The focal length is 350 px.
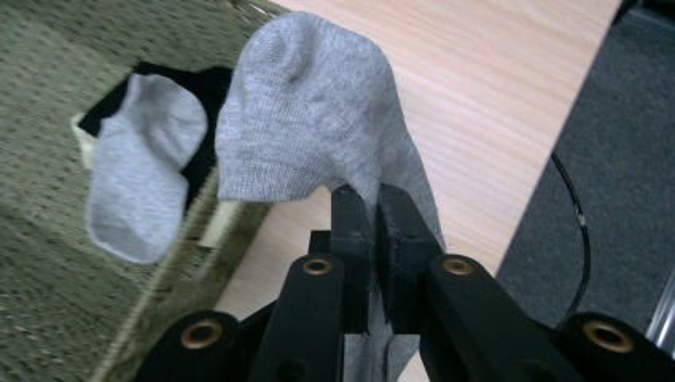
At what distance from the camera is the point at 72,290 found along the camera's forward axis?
0.972 feet

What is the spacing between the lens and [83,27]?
0.34 meters

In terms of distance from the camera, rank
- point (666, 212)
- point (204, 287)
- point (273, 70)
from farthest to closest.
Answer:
point (666, 212)
point (204, 287)
point (273, 70)

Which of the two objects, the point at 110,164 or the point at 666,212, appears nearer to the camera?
the point at 110,164

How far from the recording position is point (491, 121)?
0.31m

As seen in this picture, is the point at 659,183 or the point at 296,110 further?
the point at 659,183

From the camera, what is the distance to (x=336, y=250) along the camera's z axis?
80mm

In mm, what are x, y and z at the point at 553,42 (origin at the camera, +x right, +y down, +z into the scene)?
(199, -137, 316)

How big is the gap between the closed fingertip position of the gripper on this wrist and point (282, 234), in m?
0.20

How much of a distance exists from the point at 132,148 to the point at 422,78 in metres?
0.25

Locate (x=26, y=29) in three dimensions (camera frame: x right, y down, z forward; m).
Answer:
(-0.313, -0.163, 0.347)

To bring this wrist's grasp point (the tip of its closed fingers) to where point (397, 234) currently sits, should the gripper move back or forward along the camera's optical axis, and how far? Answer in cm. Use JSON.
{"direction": "back", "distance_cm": 3.1}

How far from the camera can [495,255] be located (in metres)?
0.28

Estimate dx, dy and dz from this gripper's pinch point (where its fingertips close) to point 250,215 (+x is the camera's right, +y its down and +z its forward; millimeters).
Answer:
(-73, 12, 145)

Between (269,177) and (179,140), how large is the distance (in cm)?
21.6

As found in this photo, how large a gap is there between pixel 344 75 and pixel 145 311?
0.16 metres

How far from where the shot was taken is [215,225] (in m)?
0.28

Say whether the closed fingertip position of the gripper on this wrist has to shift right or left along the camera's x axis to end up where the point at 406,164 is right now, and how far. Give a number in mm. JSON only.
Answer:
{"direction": "right", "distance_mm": 20}

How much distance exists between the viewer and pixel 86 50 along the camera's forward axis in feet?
1.11

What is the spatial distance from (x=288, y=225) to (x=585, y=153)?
96.2 cm

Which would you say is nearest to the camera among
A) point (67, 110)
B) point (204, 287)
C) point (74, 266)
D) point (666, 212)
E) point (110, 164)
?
point (204, 287)

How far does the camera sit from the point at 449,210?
0.966ft

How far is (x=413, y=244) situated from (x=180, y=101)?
0.887 feet

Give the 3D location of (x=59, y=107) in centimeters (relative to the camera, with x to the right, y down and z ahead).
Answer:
(-26.6, -8.0, 33.0)

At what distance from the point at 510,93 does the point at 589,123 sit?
0.84 m

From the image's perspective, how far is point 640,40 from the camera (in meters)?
0.97
